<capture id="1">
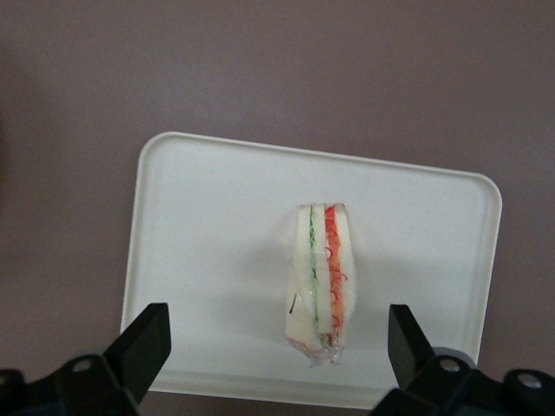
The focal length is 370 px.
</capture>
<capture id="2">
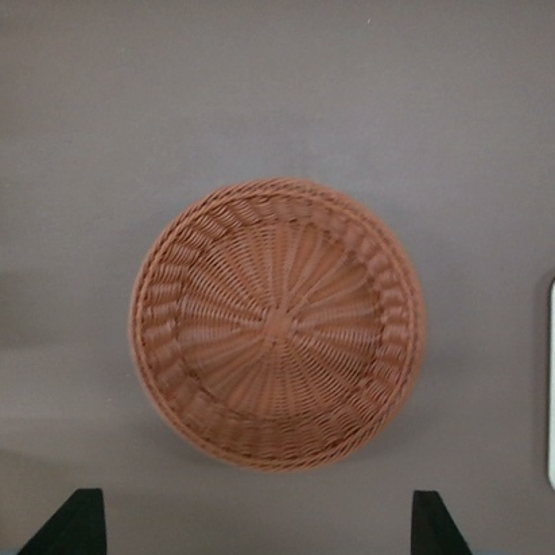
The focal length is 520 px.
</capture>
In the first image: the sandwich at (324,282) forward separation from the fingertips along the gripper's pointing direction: 158 mm
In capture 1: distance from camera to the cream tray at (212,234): 383 mm
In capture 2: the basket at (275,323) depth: 557 mm
